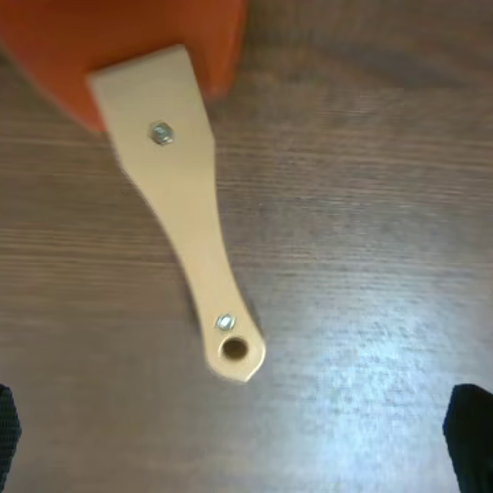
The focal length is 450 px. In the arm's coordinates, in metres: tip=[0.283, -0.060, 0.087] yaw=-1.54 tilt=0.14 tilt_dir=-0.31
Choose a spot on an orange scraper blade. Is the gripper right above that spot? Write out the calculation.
Orange scraper blade: pixel (66, 39)
Where the gripper would land: (215, 276)
Error right in the image ≈ -0.048 m
Error up in the image ≈ 0.083 m
Image right, in the arm's axes = (cos(yaw), sin(yaw)) = (cos(-1.54), sin(-1.54)) = (0.031, -1.000)
Image up, in the arm's axes = (-sin(yaw), cos(yaw)) = (1.000, 0.031)
Move = error right · image right + error up · image up = -0.048 · (0.031, -1.000) + 0.083 · (1.000, 0.031) = (0.082, 0.051) m
Goal = tip + move = (0.283, -0.060) + (0.082, 0.051) = (0.365, -0.009) m
Distance to move = √(0.082² + 0.051²) = 0.097 m
Lined up (within 0.02 m)? 0.097 ≥ 0.02, so no
